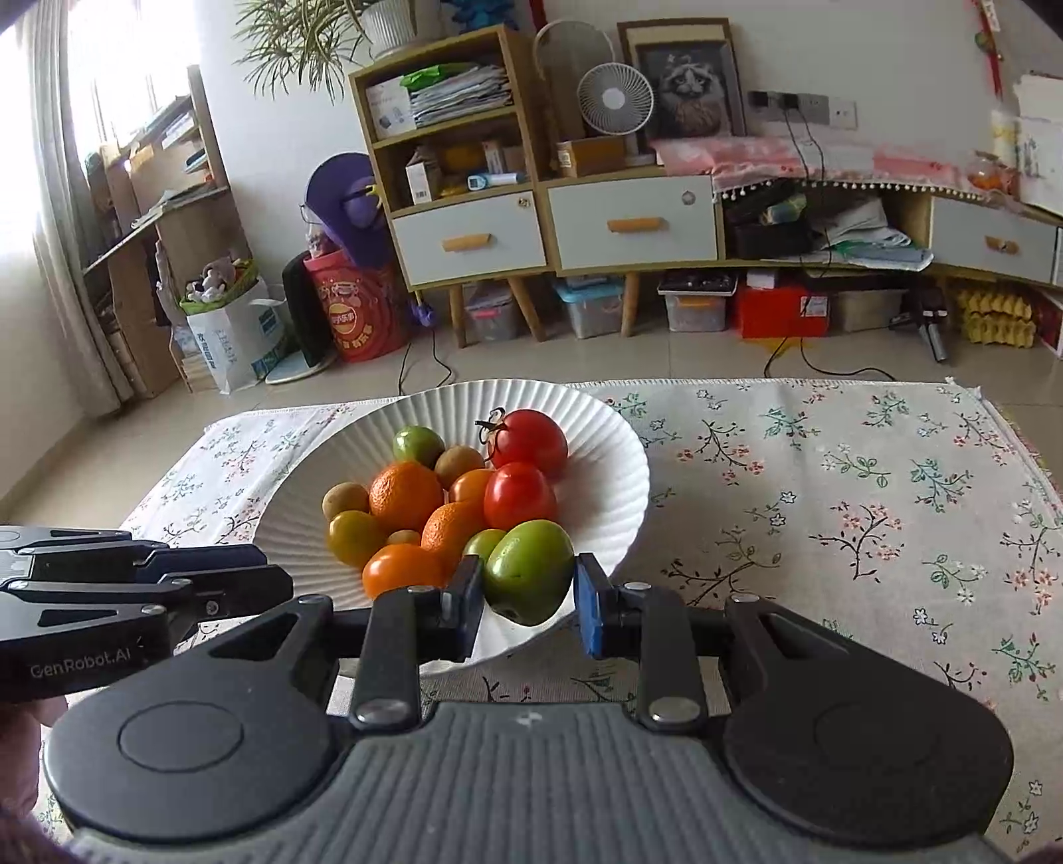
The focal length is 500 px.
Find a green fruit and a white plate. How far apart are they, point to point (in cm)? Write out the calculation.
Green fruit: pixel (528, 580), depth: about 12.8 cm
White plate: pixel (619, 465), depth: about 23.5 cm
Gap across the image: about 5.2 cm
Depth gap = 23.5 - 12.8 = 10.7 cm
Straight-line distance = sqrt(gap across the image^2 + depth gap^2) = sqrt(5.2^2 + 10.7^2) = 11.9 cm
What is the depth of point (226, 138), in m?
1.222
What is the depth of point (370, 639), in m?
0.075
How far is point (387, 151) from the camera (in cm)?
100.9
